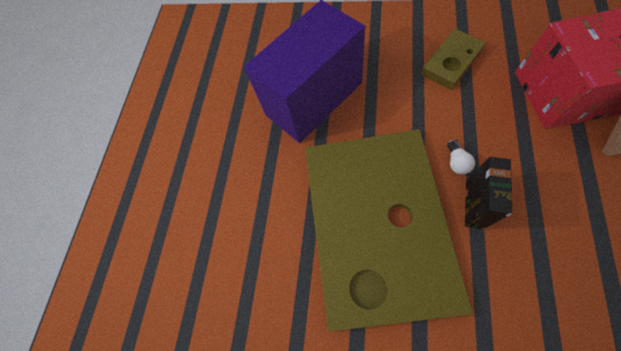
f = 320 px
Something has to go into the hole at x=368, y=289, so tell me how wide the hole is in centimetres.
3.6

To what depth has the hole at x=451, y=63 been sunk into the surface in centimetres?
1.0

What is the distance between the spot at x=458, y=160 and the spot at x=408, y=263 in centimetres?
11.7

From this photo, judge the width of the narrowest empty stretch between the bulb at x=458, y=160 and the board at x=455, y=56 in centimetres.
7.4

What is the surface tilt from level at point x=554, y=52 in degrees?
90

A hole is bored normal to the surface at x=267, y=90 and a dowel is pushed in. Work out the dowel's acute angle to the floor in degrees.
1

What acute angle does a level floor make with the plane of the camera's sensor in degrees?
23

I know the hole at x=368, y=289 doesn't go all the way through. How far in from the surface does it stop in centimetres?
0.6

